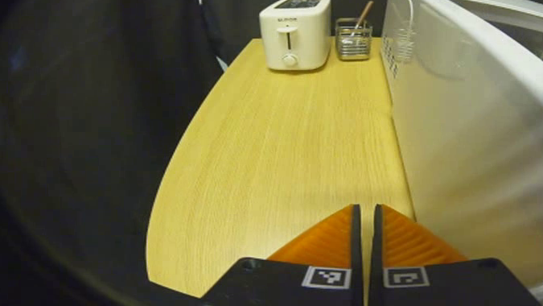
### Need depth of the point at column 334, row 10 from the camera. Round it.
Approx. 56 cm.

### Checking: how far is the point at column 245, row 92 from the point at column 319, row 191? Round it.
Approx. 28 cm.

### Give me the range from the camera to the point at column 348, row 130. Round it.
Approx. 38 cm.

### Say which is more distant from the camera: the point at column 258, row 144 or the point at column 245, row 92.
The point at column 245, row 92.

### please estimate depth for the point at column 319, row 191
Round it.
Approx. 32 cm.

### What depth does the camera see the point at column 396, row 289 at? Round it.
Approx. 7 cm.

